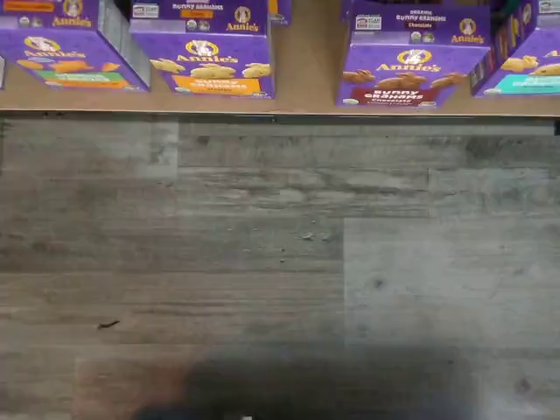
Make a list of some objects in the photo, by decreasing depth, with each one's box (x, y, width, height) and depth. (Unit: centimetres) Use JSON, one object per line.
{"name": "small dark debris", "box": [515, 378, 17, 17], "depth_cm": 76.4}
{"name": "purple cracker box", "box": [470, 0, 90, 97], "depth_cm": 59.8}
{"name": "purple cracker box", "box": [0, 0, 150, 91], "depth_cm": 56.9}
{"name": "purple cracker box", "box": [130, 0, 144, 98], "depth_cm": 55.9}
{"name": "purple cracker box", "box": [338, 0, 152, 108], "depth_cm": 54.9}

